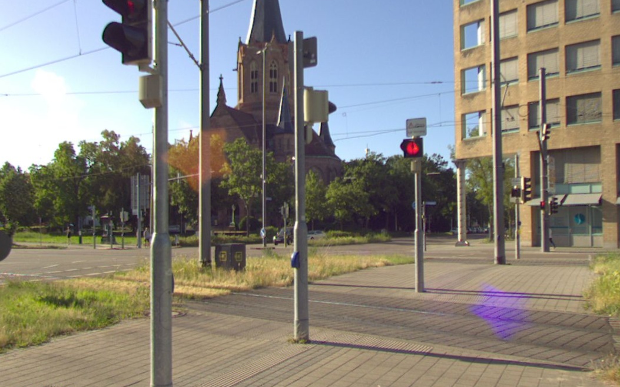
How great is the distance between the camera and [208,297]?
11.0m

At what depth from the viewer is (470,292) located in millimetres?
11593

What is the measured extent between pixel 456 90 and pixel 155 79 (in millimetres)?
46498

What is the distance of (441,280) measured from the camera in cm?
1389

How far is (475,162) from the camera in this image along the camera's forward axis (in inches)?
2248

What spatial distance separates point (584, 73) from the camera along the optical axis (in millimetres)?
41477

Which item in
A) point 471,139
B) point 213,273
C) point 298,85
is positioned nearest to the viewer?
point 298,85

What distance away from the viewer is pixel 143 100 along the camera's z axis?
4.33 metres

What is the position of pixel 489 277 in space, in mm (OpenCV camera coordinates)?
(4277, 1973, 14314)

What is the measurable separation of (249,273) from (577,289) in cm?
688

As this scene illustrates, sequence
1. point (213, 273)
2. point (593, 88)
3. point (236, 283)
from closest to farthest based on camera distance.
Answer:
1. point (236, 283)
2. point (213, 273)
3. point (593, 88)

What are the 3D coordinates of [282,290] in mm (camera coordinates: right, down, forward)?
(-577, 1978, 12190)

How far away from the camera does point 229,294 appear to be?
1161 centimetres

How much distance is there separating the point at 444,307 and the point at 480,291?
87.2 inches

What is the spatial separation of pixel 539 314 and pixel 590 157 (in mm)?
36505

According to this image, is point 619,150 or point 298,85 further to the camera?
point 619,150

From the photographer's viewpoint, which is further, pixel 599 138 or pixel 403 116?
pixel 599 138

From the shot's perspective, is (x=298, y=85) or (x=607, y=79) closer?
(x=298, y=85)

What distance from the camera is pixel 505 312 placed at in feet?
29.9

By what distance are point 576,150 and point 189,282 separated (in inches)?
1421

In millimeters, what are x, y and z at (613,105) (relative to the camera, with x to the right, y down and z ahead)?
(20083, -5641, 40468)

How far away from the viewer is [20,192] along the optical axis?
56144 millimetres

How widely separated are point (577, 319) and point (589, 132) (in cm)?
3627
